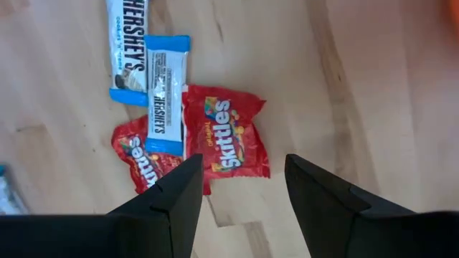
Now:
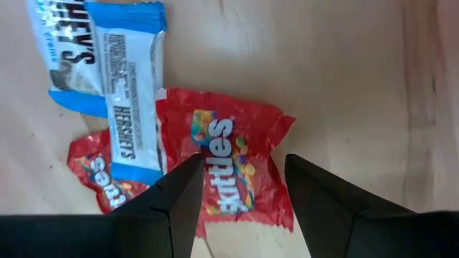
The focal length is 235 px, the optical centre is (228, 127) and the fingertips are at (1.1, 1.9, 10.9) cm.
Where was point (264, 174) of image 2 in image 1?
[250, 133]
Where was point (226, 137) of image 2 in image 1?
[226, 110]
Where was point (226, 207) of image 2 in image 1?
[226, 162]
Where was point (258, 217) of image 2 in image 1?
[247, 171]
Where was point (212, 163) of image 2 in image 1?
[217, 129]
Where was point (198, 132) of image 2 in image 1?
[208, 109]
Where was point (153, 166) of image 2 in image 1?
[177, 139]
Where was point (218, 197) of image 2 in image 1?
[221, 153]
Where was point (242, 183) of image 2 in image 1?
[236, 140]
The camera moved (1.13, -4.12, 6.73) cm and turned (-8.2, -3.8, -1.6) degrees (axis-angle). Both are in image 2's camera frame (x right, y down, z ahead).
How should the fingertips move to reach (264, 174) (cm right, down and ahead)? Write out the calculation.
Same point in image 1: (250, 133)
Lens distortion: small
Without the rotation = (250, 133) rotated by (8.2, 3.8, 1.6) degrees = (266, 100)
Shift in y = 100 - 174 = -74 px
Pixels from centre = 100 - 127 = -27 px
Depth = (focal length * move down - pixels from centre * move ahead) / shift = (235 * (-4.12) - (-27) * 6.73) / (-74) = (-968.2 - (-181.71)) / (-74) = -786.49 / (-74) = 10.6 cm
Right of the camera = (x - centre x) * depth / focal length = (264 - 228) * 10.6 / 235 = 1.6 cm
Down from the camera = (y - centre y) * depth / focal length = (174 - 127) * 10.6 / 235 = 2.1 cm
From the fingertips = (right, down, depth) - fingertips = (1.6, 2.1, 10.6) - (1.1, 1.9, 10.9) = (0.5, 0.2, -0.3) cm
If I closed now, would that point be between the fingertips? yes
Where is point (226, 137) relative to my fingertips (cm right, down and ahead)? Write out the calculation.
Same point in image 1: (226, 110)
Lens distortion: small
Without the rotation = (226, 110) rotated by (8.2, 3.8, 1.6) degrees = (243, 76)
Shift in y = 76 - 137 = -61 px
Pixels from centre = 76 - 127 = -51 px
Depth = (focal length * move down - pixels from centre * move ahead) / shift = (235 * (-4.12) - (-51) * 6.73) / (-61) = (-968.2 - (-343.23)) / (-61) = -624.97 / (-61) = 10.2 cm
Right of the camera = (x - centre x) * depth / focal length = (226 - 228) * 10.2 / 235 = -0.1 cm
Down from the camera = (y - centre y) * depth / focal length = (137 - 127) * 10.2 / 235 = 0.4 cm
From the fingertips = (right, down, depth) - fingertips = (-0.1, 0.4, 10.2) - (1.1, 1.9, 10.9) = (-1.2, -1.5, -0.7) cm
If I closed now, would that point be between the fingertips? maybe
